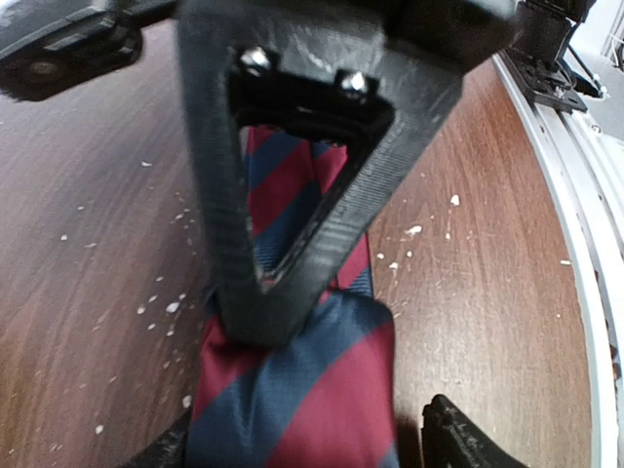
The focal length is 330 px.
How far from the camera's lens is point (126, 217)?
0.506 feet

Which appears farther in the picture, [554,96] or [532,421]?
[554,96]

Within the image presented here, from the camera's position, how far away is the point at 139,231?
14.9 centimetres

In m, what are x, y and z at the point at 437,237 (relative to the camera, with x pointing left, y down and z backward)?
(-0.055, -0.003, -0.147)

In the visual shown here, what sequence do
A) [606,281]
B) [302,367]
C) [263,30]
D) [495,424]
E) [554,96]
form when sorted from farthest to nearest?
[554,96]
[606,281]
[495,424]
[302,367]
[263,30]

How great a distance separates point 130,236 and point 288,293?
116 millimetres

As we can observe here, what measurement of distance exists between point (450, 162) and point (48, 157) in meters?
0.292

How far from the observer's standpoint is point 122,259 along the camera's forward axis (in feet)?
0.458

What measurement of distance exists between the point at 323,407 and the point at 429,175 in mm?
138

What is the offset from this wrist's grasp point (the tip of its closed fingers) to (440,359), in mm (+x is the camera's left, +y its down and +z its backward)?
(-45, -9, -21)

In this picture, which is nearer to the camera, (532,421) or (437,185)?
(532,421)

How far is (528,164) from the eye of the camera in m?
0.180

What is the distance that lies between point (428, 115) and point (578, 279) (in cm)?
13.6

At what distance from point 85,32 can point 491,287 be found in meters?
0.173

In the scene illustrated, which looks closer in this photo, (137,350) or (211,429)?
(211,429)

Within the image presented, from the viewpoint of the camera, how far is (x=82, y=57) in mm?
66

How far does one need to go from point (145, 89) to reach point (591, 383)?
0.362 m

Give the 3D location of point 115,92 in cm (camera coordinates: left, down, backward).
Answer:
(18.9, -14.0, -24.1)

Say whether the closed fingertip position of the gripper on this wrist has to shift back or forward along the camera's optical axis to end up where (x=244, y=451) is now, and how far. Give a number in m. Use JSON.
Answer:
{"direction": "back", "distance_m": 0.026}

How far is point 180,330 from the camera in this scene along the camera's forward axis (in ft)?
0.397

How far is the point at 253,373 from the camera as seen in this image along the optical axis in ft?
0.252

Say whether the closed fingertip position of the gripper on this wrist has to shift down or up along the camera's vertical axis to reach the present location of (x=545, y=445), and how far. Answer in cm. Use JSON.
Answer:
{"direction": "down", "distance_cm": 2.5}

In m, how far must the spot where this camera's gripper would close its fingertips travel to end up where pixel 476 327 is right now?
0.071

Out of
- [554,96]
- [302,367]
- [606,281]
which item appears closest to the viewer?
[302,367]

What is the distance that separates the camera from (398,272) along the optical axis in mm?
136

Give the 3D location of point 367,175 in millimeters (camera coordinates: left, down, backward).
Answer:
(-10, -14, -68)

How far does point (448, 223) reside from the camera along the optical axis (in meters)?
0.151
